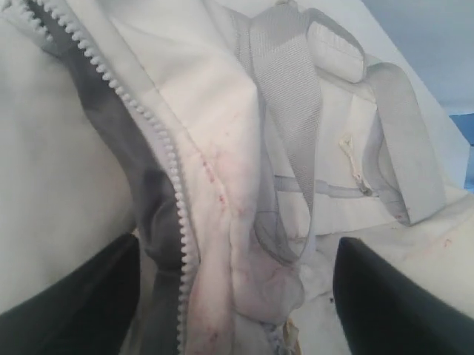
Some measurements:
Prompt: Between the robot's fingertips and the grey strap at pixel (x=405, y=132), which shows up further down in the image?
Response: The robot's fingertips

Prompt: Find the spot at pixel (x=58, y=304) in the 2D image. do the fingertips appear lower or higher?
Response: Higher

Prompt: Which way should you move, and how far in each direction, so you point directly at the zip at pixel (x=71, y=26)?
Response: Left: 0.065 m, then up: 0.071 m

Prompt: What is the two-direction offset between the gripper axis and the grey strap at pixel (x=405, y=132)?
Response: Right: 0.167 m, then down: 0.030 m

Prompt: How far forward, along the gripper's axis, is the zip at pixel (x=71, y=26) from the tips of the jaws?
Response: 0.049 m

